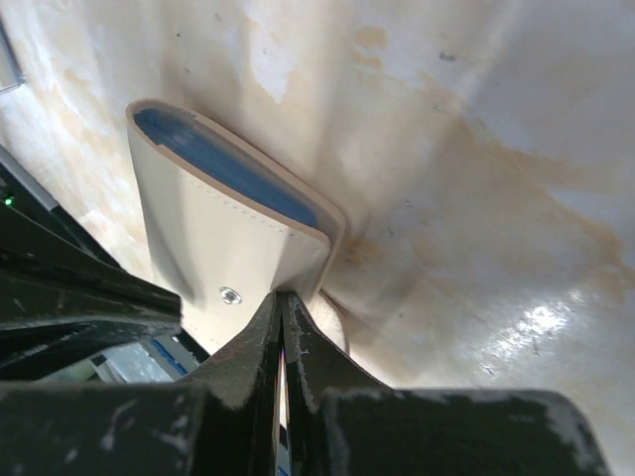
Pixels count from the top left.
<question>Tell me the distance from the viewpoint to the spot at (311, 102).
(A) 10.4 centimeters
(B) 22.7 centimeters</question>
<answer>(A)</answer>
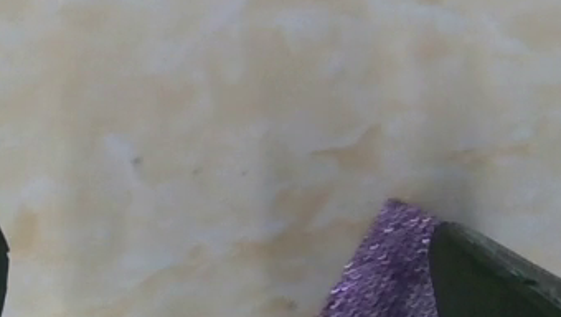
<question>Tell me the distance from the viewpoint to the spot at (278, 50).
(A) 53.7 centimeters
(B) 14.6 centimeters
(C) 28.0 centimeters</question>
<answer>(C)</answer>
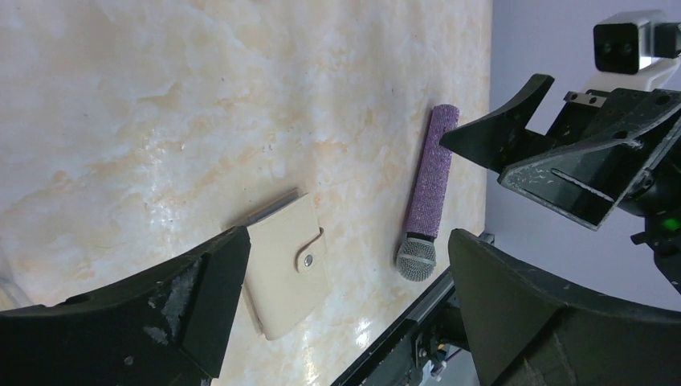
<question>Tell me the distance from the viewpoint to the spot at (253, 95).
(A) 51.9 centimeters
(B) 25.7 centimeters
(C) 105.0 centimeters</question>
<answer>(B)</answer>
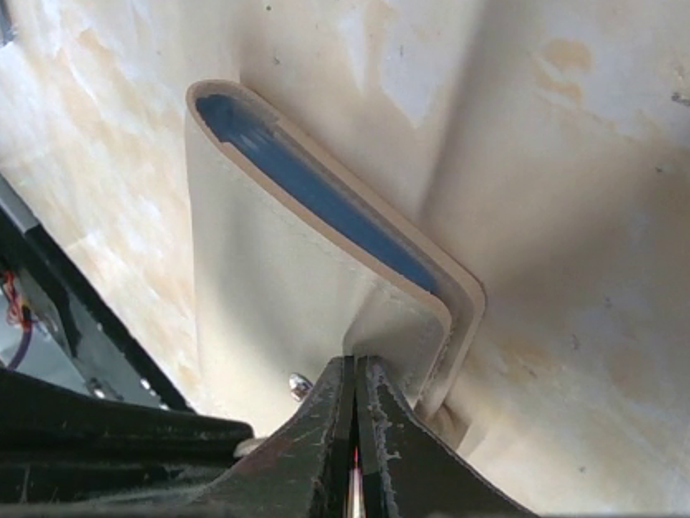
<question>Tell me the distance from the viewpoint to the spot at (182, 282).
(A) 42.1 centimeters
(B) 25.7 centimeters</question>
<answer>(B)</answer>
